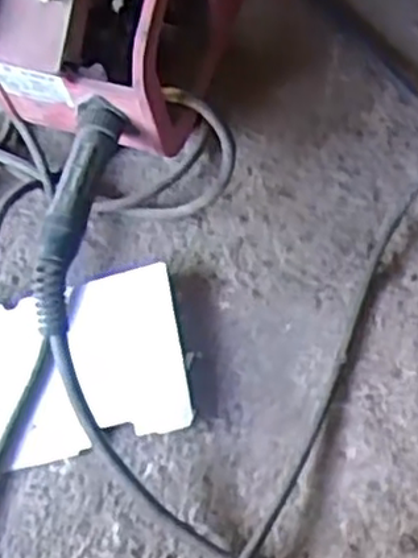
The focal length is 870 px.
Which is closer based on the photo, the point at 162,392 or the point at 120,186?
the point at 162,392

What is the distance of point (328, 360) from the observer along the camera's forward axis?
0.922 metres

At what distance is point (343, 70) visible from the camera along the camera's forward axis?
1039mm

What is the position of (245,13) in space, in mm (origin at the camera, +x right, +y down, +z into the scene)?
(44, -327, 1042)

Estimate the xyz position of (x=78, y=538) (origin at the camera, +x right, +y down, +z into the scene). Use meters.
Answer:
(-0.124, 0.249, 0.891)

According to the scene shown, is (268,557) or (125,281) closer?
(268,557)

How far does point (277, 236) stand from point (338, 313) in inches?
4.44

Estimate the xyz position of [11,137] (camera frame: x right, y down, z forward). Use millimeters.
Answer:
(-234, -168, 1040)

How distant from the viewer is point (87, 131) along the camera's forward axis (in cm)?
85.8

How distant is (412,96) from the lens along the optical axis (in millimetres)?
1000

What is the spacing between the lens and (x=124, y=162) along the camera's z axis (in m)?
1.027

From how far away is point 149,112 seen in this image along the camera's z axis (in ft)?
2.767

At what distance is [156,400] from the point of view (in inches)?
35.88

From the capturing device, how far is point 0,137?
1056 millimetres

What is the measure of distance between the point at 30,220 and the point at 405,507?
1.690 feet

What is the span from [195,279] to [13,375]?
215 millimetres

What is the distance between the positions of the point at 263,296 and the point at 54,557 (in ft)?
1.076

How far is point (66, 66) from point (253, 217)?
279mm

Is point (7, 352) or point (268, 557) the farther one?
point (7, 352)

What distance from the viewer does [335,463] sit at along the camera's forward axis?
0.889 m

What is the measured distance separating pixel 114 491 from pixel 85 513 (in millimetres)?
34
